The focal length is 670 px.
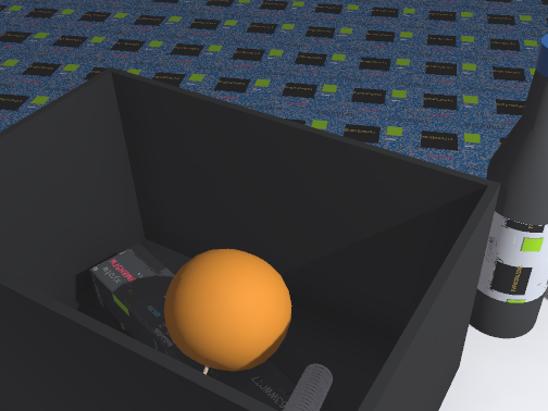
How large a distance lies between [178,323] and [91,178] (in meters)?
0.174

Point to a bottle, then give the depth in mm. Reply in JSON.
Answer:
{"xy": [533, 191], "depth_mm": 423}

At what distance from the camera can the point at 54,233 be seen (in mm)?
508

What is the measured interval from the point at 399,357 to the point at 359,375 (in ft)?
0.666

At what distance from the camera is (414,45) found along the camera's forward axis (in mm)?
2292

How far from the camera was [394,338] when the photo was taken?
1.653 feet

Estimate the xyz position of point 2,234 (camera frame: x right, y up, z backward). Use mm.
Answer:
(-185, -20, -465)

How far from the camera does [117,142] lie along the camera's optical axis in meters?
0.538

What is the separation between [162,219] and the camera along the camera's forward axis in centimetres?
57.8

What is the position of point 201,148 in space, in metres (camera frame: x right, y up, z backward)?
(-0.054, 0.042, -0.499)

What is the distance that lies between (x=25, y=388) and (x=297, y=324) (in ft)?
0.675

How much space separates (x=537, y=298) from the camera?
48.8cm

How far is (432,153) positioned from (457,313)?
143.5 cm

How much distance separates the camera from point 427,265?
1.455 feet

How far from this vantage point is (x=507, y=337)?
0.509 m
